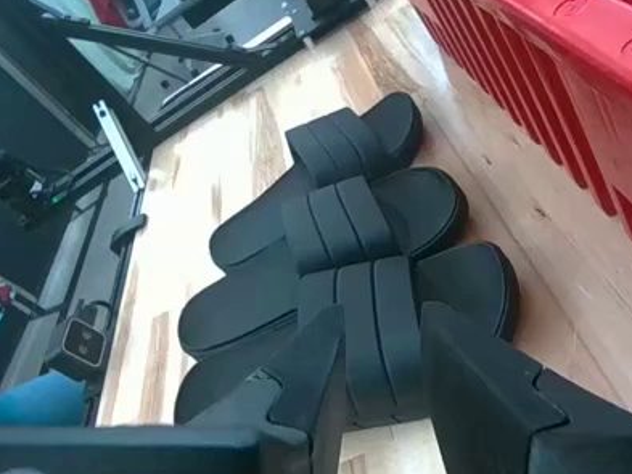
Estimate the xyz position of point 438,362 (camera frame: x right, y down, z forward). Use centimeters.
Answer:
(2.2, 2.2, 9.1)

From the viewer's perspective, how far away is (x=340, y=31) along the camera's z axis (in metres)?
0.747

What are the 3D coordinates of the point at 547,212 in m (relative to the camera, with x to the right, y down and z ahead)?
(0.162, -0.017, 0.358)

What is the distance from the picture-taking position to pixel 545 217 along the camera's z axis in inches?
14.02

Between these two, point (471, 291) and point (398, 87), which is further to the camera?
point (398, 87)

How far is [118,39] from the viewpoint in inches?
29.47

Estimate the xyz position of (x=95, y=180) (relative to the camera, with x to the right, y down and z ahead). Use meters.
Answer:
(-0.366, -0.094, 0.878)

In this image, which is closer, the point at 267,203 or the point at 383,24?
the point at 267,203

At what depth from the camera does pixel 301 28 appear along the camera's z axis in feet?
2.534

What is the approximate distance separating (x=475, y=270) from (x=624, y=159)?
12.5 cm

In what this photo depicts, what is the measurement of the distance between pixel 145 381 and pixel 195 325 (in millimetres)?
95

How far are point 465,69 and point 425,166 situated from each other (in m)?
0.154

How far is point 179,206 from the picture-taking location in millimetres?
672

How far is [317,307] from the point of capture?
1.078ft

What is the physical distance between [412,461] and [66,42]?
2.382 ft

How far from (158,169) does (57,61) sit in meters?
0.205

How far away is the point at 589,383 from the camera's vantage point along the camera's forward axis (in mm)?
276

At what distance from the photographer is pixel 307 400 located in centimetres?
6.5

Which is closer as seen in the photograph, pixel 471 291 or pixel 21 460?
pixel 21 460

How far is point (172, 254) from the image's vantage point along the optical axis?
0.605 metres

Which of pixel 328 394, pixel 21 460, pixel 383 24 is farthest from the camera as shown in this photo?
pixel 383 24

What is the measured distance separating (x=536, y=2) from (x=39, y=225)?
0.940m

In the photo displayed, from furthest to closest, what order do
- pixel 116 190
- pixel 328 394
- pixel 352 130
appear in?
pixel 116 190
pixel 352 130
pixel 328 394
